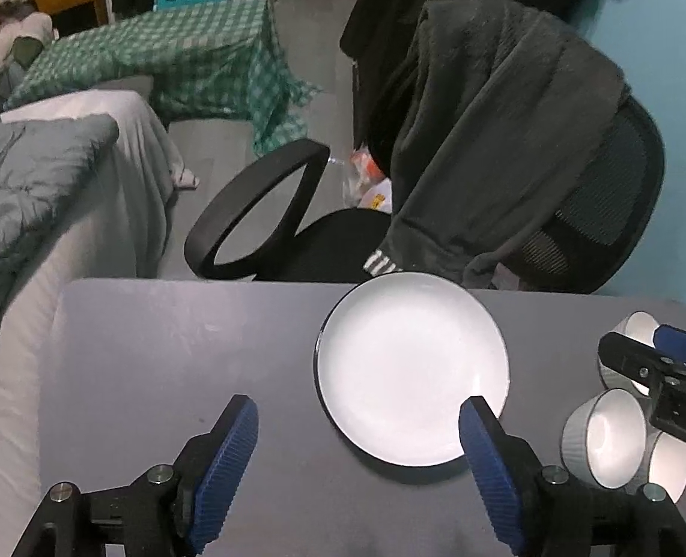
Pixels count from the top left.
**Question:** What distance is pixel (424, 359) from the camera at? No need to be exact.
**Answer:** 33 centimetres.

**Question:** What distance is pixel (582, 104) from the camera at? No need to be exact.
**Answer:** 35 centimetres.

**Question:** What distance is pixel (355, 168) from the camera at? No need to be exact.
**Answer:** 117 centimetres.

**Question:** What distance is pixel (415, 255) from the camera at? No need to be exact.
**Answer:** 62 centimetres.

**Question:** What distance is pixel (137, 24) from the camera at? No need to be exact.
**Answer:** 107 centimetres.

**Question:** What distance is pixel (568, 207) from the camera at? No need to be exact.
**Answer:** 47 centimetres.

